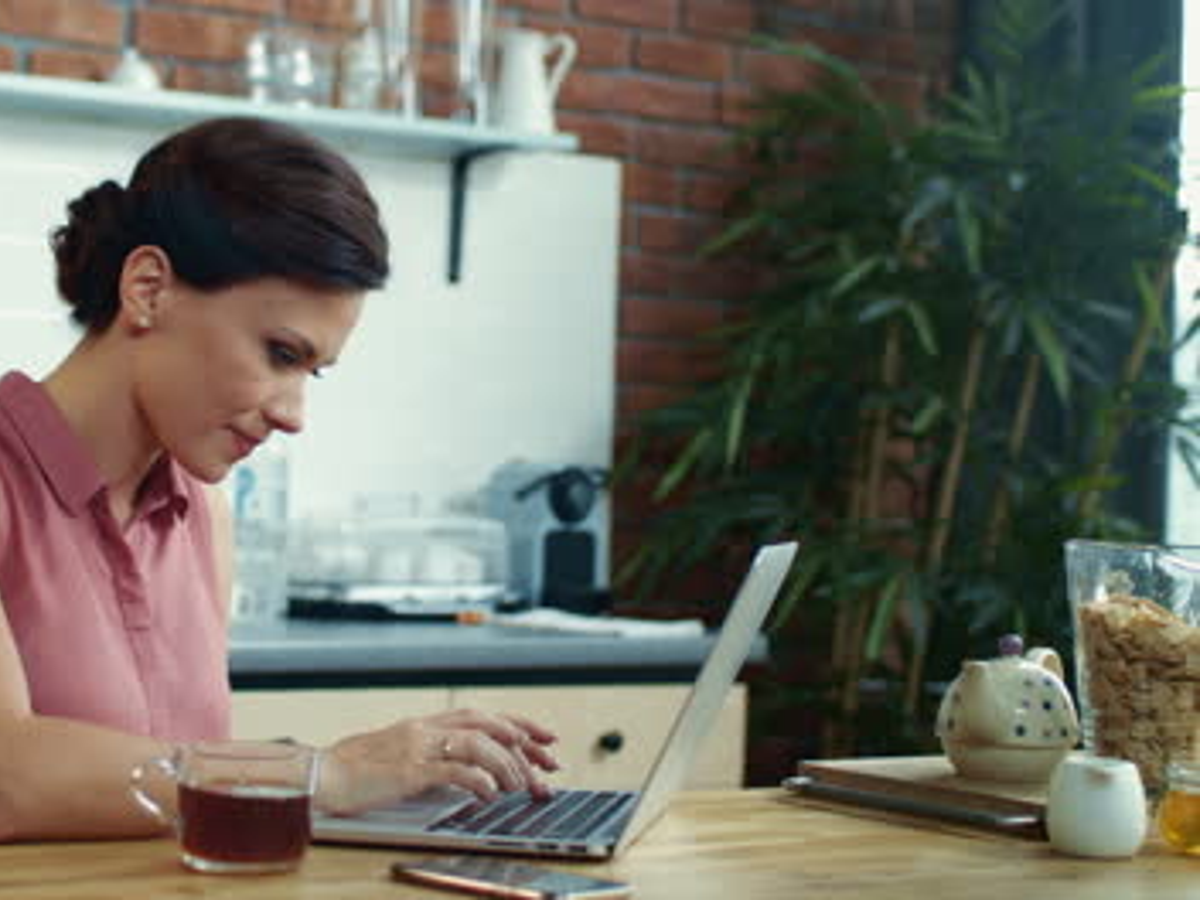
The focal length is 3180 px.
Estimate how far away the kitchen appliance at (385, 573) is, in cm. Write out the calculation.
Edge pixels: (289, 566), (508, 566)
Physical size ≈ 28.3 cm
Apparent size = 508 - 289 = 219 px
Depth = focal length * physical size / apparent size = 3180 * 28.3 / 219 = 410.9 cm
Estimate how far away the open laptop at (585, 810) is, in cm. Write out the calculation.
Edge pixels: (316, 841), (799, 548)
Physical size ≈ 38.4 cm
Apparent size = sqrt((799 - 316)^2 + (841 - 548)^2) = 565 px
Depth = focal length * physical size / apparent size = 3180 * 38.4 / 565 = 216.1 cm
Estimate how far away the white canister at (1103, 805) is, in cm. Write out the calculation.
Edge pixels: (1098, 756), (1098, 859)
Physical size ≈ 7.1 cm
Apparent size = 859 - 756 = 103 px
Depth = focal length * physical size / apparent size = 3180 * 7.1 / 103 = 219.2 cm
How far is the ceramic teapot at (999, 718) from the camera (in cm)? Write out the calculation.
Edge pixels: (1008, 633), (1008, 784)
Physical size ≈ 11.2 cm
Apparent size = 784 - 633 = 151 px
Depth = focal length * physical size / apparent size = 3180 * 11.2 / 151 = 235.9 cm
